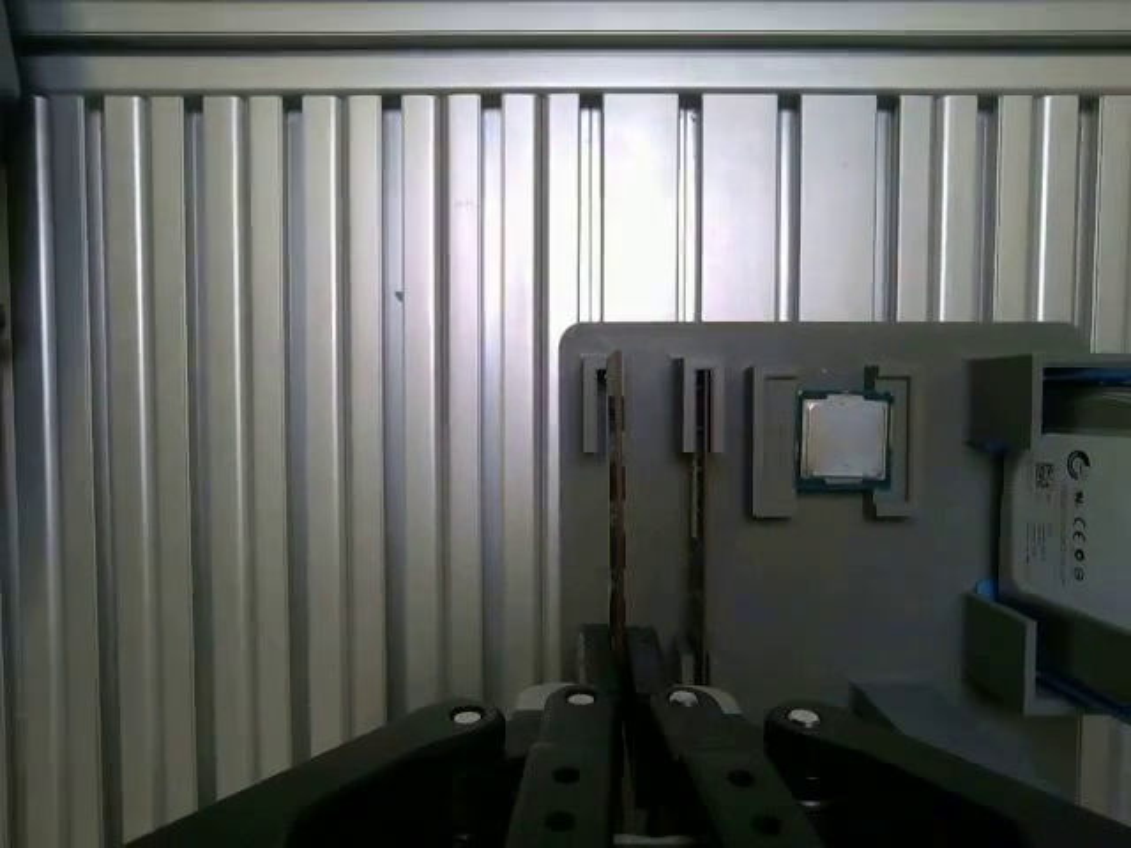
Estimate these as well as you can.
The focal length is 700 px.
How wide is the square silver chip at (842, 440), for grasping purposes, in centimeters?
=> 3.3 cm.
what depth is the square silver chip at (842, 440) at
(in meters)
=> 0.261 m.
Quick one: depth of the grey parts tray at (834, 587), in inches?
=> 10.8 in.
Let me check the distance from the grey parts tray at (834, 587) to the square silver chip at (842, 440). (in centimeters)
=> 6.0 cm.
